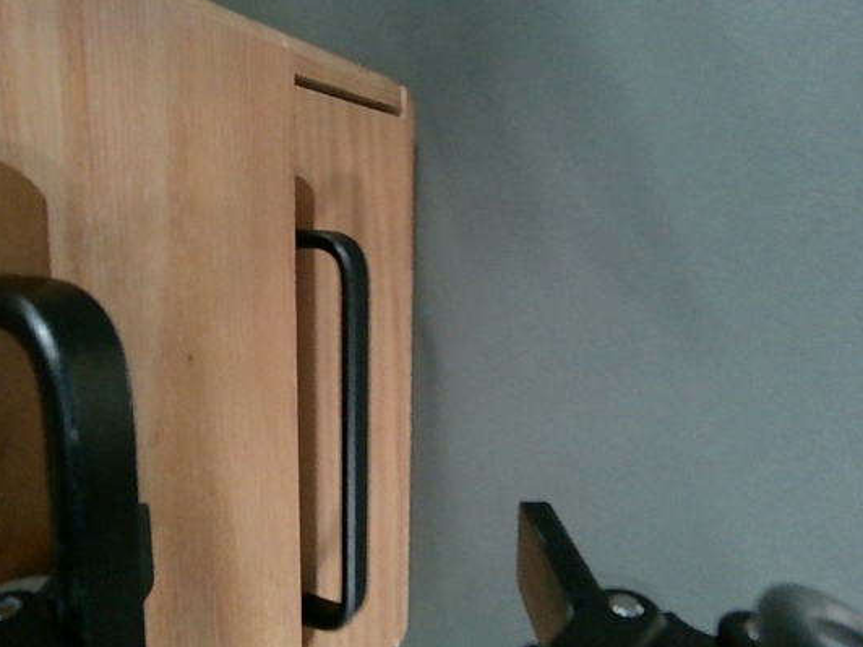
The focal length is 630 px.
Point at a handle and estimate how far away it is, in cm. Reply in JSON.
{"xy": [68, 338], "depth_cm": 10.7}
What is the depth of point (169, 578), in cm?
17.8
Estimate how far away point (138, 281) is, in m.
0.168
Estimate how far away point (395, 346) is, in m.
0.349
